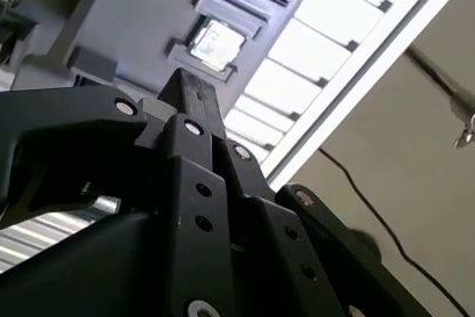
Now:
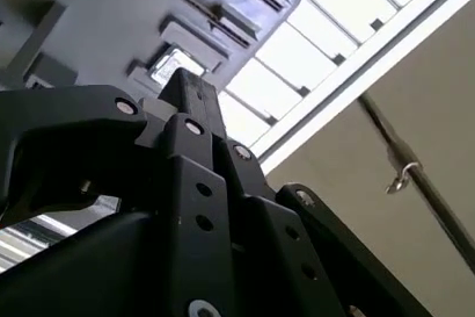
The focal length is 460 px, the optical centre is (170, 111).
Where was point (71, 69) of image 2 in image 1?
[108, 58]
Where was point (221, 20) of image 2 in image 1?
out of view
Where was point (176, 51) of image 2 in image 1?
[213, 23]
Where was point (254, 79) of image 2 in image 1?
[297, 40]
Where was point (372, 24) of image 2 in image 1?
out of view
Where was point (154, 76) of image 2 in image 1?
[194, 51]
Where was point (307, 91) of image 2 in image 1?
[356, 44]
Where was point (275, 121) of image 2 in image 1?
[325, 82]
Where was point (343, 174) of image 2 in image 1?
[403, 144]
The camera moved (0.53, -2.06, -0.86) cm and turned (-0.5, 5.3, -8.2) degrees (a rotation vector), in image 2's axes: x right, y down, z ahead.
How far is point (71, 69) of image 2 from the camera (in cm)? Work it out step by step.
In image 1: (108, 58)
Lens distortion: small
Without the rotation = (108, 58) rotated by (0.5, -5.3, 8.2) degrees = (73, 42)
Disparity in y = 42 - 69 = -27 px
Pixels from centre = 42 - 111 = -69 px
Depth = (focal length · move down - pixels from centre · move ahead) / disparity = (460 · (-2.06) - (-69) · (-0.86)) / (-27) = (-947.6 - 59.34) / (-27) = -1006.94 / (-27) = 37.3 cm
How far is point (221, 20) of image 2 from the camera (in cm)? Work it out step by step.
In image 1: out of view, so can't triangulate
Estimated depth ≈ 34.9 cm
